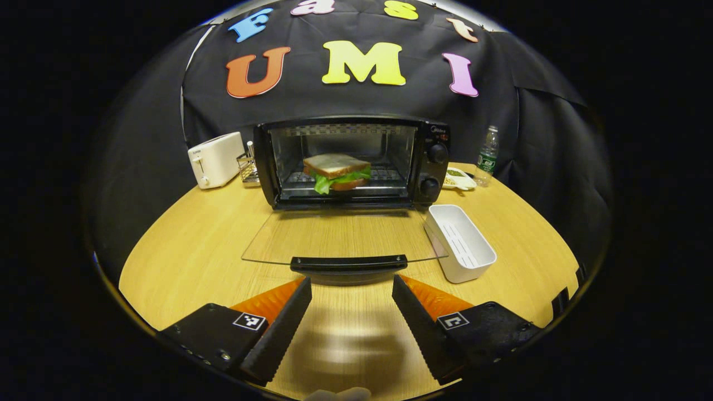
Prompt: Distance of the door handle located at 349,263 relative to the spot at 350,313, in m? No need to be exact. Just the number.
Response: 0.07

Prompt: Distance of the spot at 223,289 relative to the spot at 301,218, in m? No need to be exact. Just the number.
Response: 0.21

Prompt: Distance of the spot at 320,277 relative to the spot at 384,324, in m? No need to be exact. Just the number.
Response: 0.10

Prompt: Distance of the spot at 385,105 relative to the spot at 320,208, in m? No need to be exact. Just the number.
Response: 0.57

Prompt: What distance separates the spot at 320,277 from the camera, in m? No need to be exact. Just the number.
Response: 0.20

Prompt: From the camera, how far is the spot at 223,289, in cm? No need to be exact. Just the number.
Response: 18

